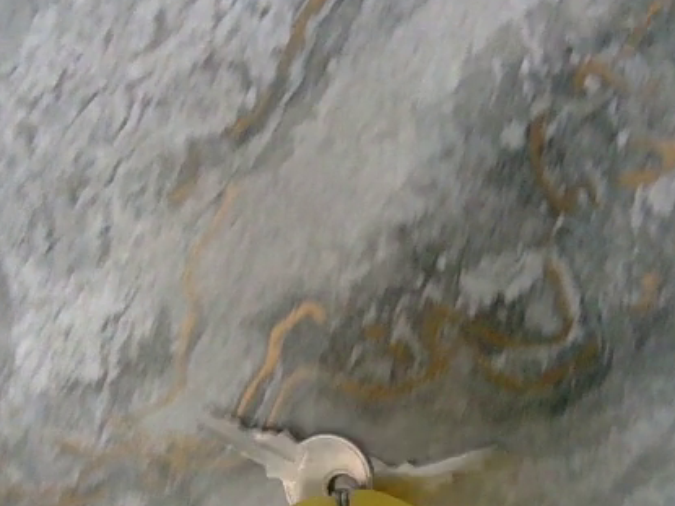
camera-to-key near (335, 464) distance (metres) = 0.10
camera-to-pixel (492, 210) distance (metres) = 0.09
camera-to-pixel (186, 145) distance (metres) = 0.10
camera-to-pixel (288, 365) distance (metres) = 0.10
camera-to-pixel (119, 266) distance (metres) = 0.10
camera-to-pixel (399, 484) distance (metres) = 0.10
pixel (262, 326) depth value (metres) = 0.10
